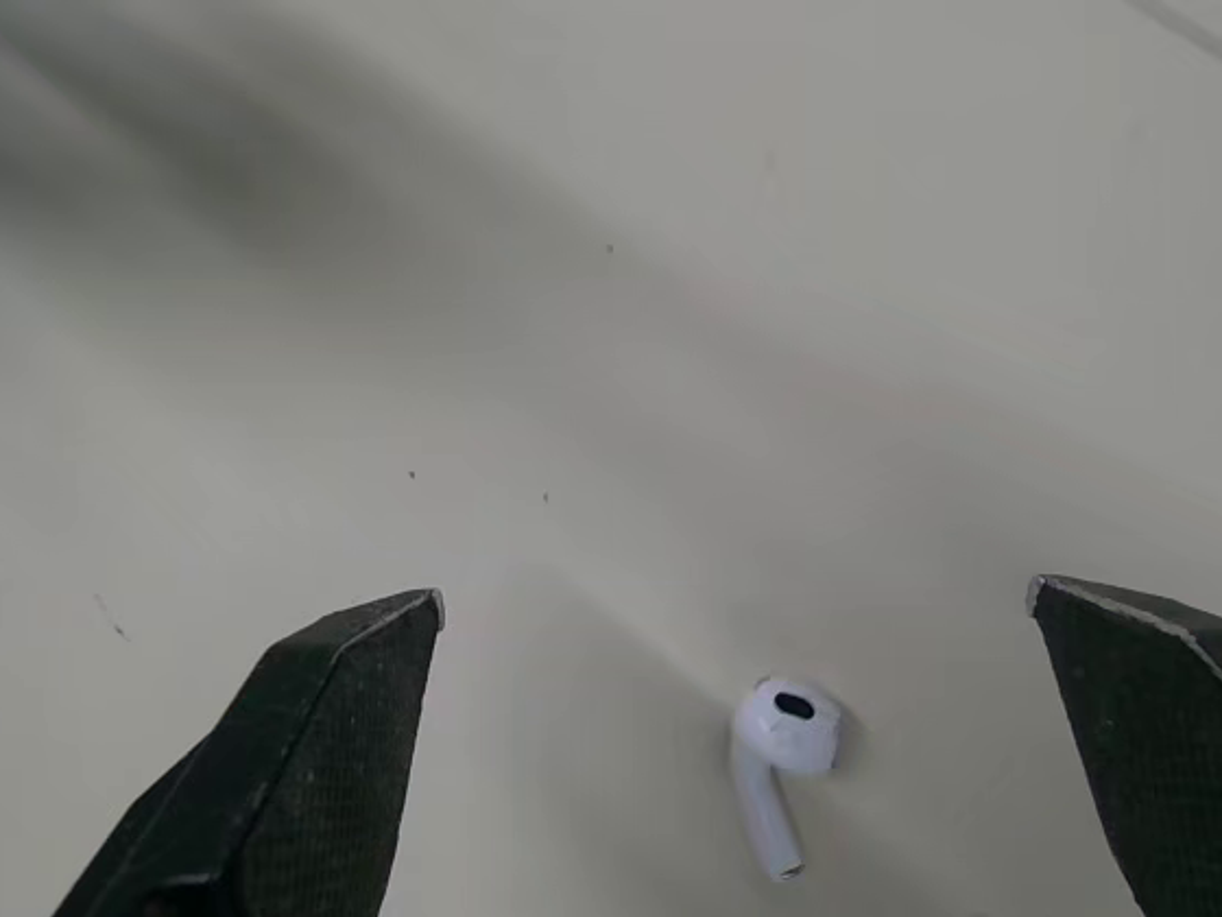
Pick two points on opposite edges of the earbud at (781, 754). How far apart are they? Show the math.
Physical size ≈ 2.9 cm
Edge pixels: (761, 865), (795, 682)
Size in the image = sqrt((795 - 761)^2 + (865 - 682)^2) = 186 px
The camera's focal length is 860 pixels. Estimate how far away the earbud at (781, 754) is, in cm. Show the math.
Distance = focal length * physical size / size in the image = 860 * 2.9 / 186 = 13.4 cm
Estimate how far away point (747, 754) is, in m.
0.137
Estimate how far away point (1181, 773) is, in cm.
7.4
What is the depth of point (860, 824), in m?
0.131
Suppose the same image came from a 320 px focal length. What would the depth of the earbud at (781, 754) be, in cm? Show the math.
Distance = focal length * physical size / size in the image = 320 * 2.9 / 186 = 5.0 cm
